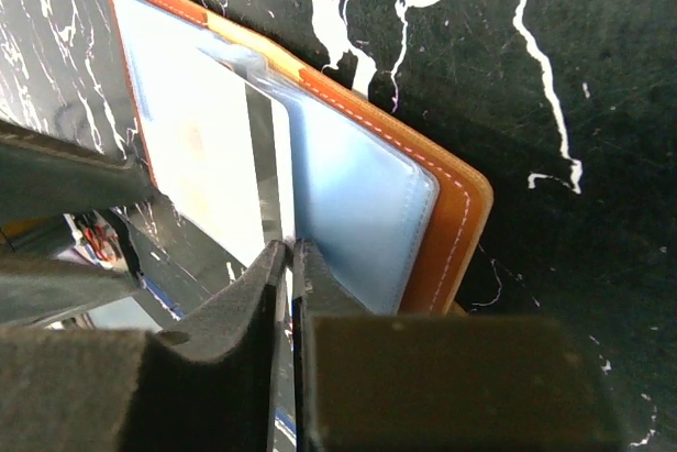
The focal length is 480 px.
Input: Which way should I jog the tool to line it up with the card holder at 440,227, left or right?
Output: right
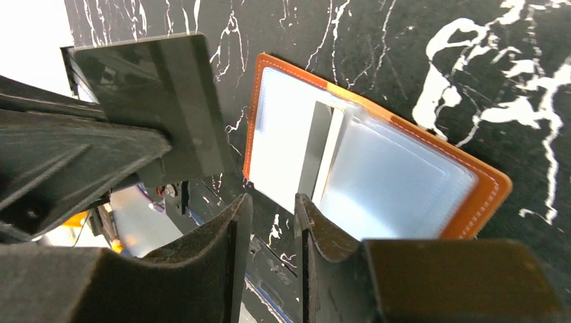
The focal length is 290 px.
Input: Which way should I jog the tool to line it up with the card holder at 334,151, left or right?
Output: right
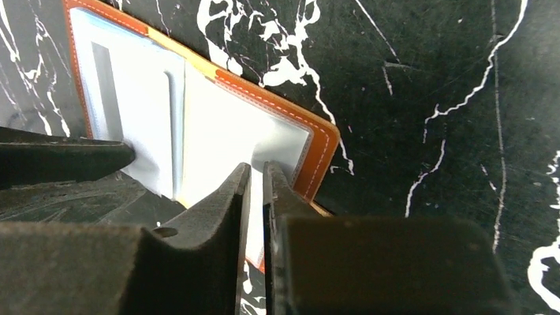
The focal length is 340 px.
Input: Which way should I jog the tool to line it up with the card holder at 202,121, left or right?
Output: left
